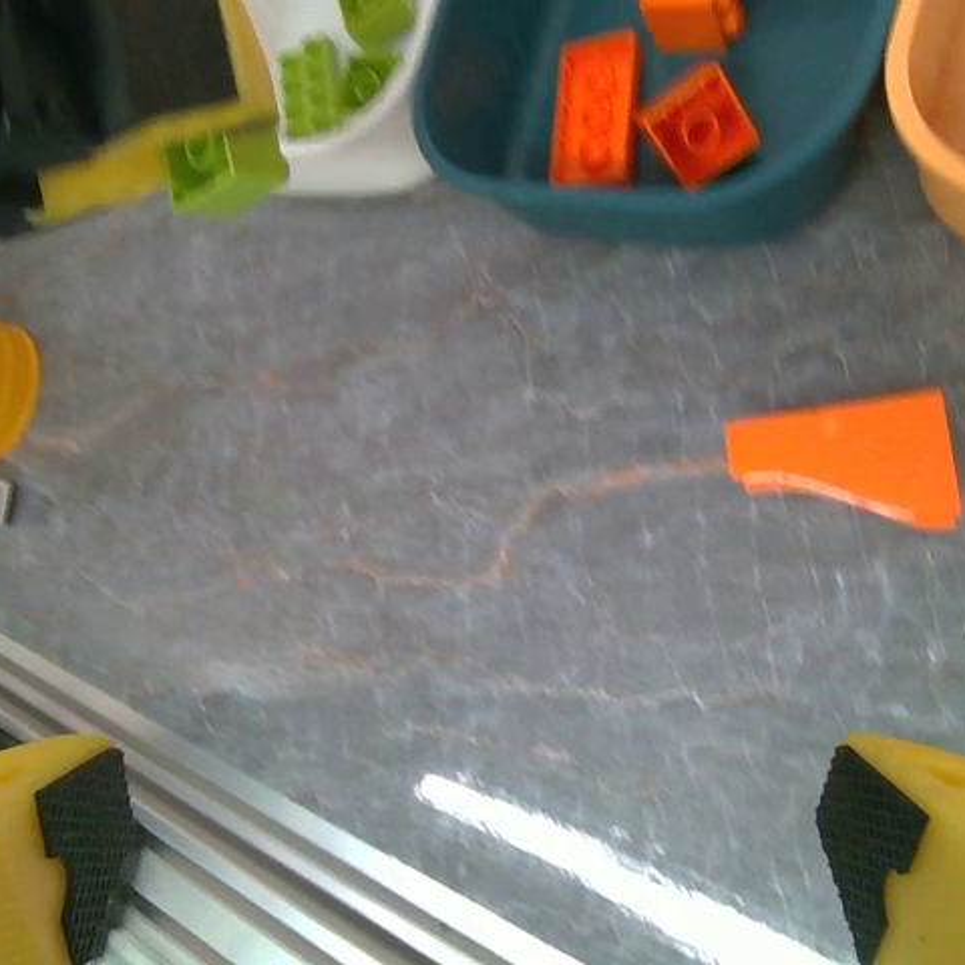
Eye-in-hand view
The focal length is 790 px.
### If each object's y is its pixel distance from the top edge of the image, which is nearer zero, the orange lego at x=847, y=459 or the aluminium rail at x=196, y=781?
The orange lego

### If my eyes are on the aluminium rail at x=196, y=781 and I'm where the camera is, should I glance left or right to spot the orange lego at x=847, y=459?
Right

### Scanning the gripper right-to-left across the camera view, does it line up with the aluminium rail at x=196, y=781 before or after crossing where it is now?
After

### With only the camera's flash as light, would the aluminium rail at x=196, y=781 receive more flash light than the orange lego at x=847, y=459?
No

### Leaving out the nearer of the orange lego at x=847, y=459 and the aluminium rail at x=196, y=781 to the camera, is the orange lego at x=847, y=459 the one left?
No

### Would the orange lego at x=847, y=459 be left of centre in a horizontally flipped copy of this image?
Yes

